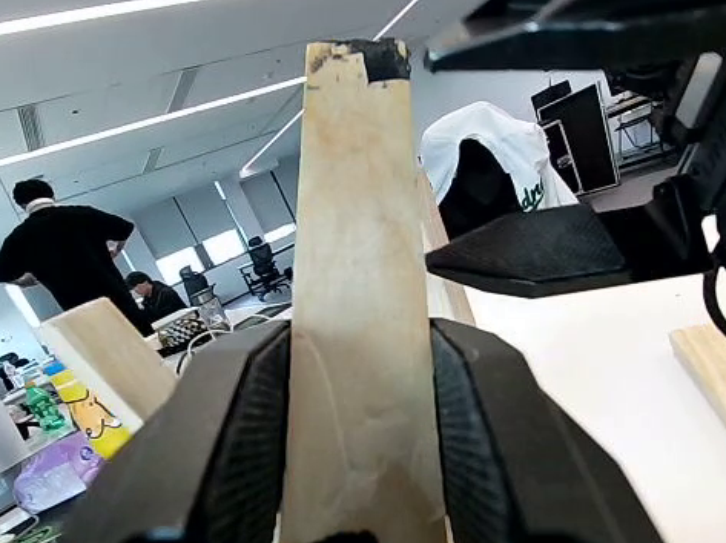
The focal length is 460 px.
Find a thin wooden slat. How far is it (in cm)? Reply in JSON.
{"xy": [363, 451], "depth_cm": 7.8}
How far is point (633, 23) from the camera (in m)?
0.09
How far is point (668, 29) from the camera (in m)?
0.09
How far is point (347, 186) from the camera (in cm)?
9.9
